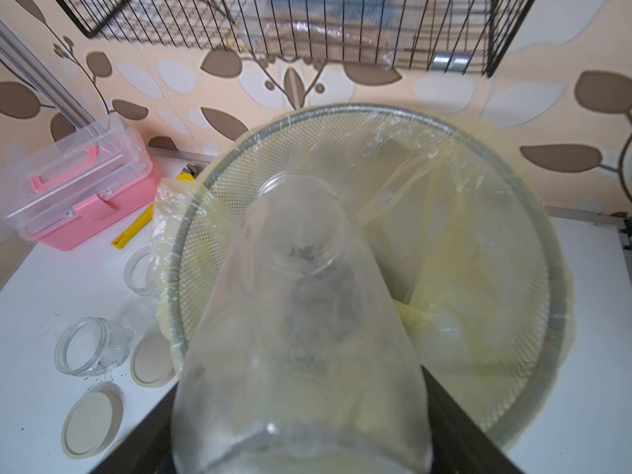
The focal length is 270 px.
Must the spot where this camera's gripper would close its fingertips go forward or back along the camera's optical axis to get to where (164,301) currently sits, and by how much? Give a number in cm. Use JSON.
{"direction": "forward", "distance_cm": 9.1}

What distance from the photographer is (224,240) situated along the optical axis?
0.244 meters

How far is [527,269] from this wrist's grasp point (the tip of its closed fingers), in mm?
164

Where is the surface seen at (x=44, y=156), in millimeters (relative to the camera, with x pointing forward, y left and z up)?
(525, 572, 158)

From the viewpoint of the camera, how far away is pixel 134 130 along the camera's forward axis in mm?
577

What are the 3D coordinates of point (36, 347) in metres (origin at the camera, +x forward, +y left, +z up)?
(0.480, 0.532, -0.196)

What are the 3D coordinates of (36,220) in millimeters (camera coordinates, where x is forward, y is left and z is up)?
(490, 547, 30)

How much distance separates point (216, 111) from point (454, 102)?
0.430 meters

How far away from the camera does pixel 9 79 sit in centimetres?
54.1

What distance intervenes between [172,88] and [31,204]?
334mm

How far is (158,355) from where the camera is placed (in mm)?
435

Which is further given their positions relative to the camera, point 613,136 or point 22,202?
point 22,202

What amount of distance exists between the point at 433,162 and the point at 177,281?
0.750 feet

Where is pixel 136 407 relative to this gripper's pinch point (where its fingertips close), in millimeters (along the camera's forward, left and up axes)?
(323, 288, -207)

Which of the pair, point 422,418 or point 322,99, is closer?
point 422,418

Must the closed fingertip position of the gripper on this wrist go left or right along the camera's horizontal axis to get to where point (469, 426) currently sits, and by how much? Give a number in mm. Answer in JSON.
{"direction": "right", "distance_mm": 44}

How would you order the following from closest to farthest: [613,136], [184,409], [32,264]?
[184,409]
[613,136]
[32,264]

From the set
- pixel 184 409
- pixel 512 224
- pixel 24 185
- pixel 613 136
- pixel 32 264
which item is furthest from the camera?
pixel 32 264

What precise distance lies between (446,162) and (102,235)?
692mm

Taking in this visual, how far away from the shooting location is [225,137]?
0.583 meters

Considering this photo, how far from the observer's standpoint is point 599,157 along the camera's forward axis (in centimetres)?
40.4

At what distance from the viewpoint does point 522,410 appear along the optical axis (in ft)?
0.457

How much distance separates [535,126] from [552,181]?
11.8 cm

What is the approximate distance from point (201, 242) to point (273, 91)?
336 mm

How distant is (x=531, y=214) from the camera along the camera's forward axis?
0.608ft

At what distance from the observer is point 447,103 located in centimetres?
39.7

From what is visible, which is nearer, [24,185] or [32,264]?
[24,185]
